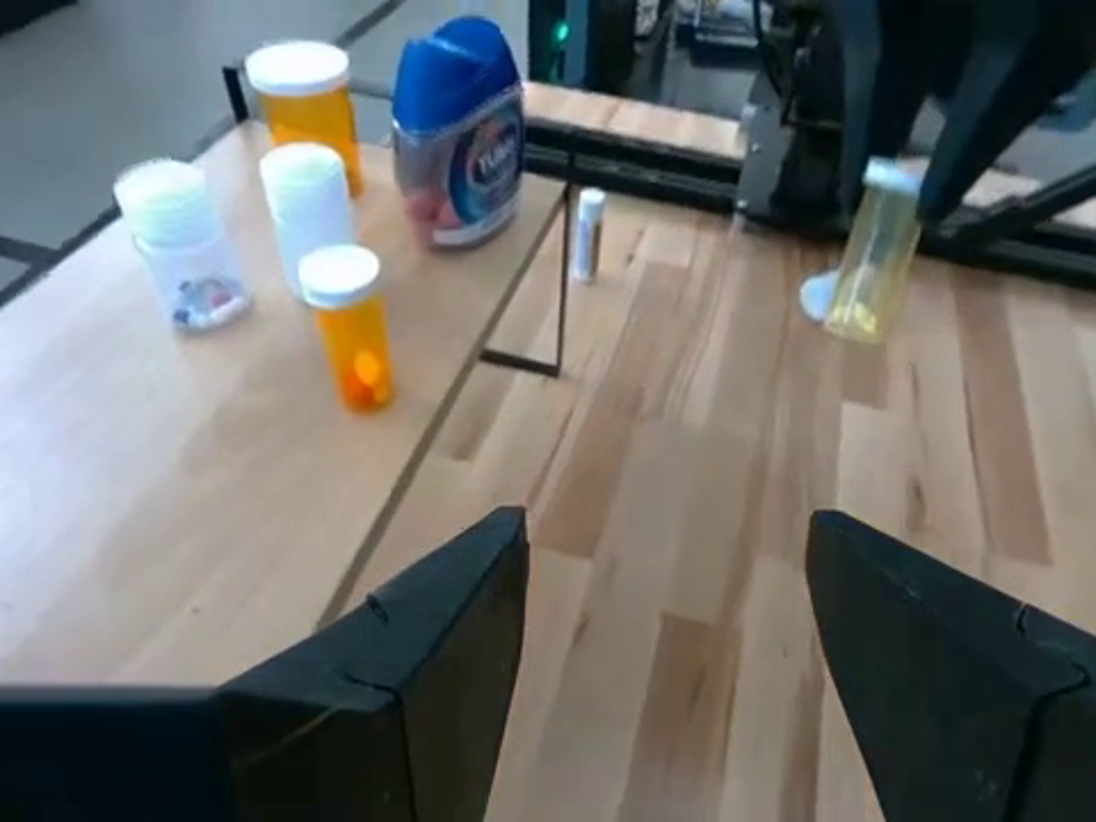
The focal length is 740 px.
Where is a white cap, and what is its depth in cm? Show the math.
Location: (297, 67)
Edges: (245, 69), (348, 69)
Size in the image = 348 − 245 = 103 px
Actual size ≈ 4.6 cm
Distance = focal length × actual size ÷ size in the image = 740 × 4.6 ÷ 103 = 33.0 cm
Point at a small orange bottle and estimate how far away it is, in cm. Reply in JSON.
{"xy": [343, 266], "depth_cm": 25.1}
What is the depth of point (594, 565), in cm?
42.0
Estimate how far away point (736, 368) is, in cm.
53.9
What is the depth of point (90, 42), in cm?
270.6
